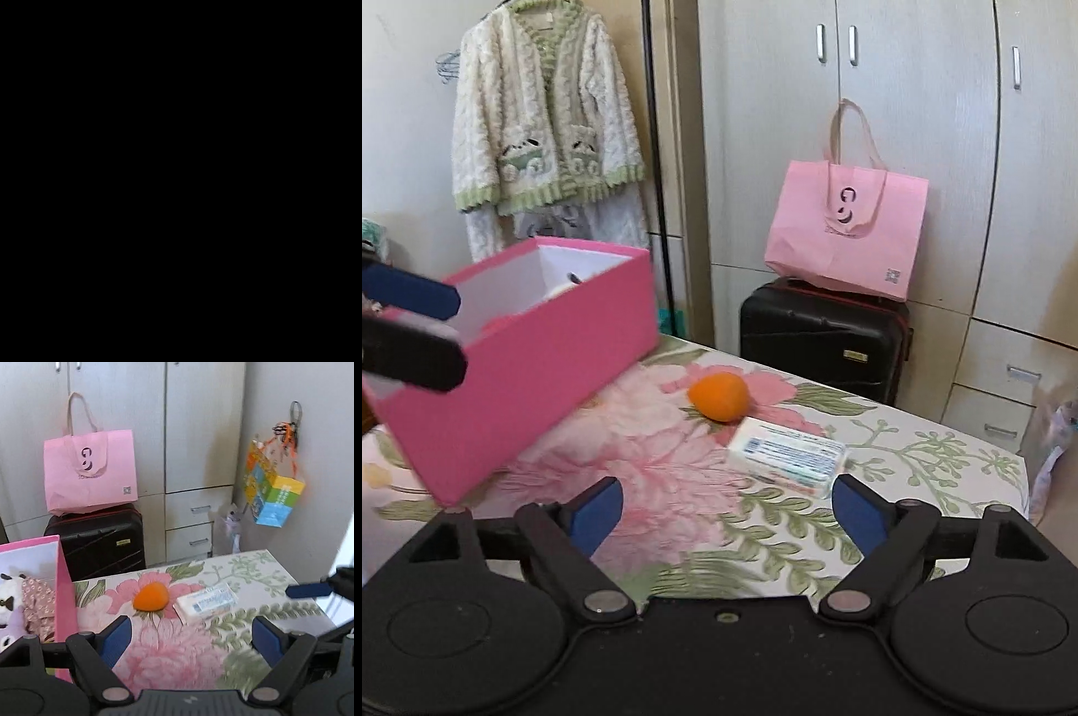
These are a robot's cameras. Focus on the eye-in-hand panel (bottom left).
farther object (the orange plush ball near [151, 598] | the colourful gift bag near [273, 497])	colourful gift bag
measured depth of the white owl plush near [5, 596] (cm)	27.7
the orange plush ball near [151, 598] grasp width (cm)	5.5
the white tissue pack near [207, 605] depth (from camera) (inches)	14.2
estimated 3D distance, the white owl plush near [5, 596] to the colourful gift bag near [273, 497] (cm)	73.9
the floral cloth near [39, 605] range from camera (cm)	26.9
